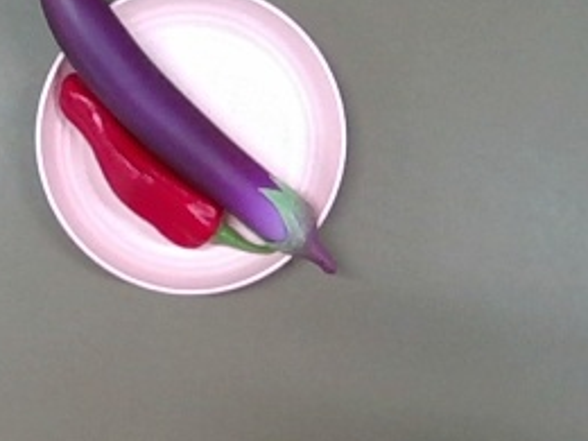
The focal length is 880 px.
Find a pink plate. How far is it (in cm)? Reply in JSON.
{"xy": [240, 57], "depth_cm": 57.1}
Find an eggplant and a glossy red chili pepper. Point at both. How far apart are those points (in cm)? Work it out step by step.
Eggplant: at (154, 111), depth ≈ 52.2 cm
Glossy red chili pepper: at (154, 193), depth ≈ 55.3 cm
Offset in the image plane ≈ 4.5 cm
Depth offset = 55.3 - 52.2 = 3.1 cm
Straight-line distance = √(offset in the image plane² + depth offset²) = √(4.5² + 3.1²) = 5.5 cm
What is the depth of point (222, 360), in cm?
59.8
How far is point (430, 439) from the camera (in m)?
0.61
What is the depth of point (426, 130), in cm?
59.1
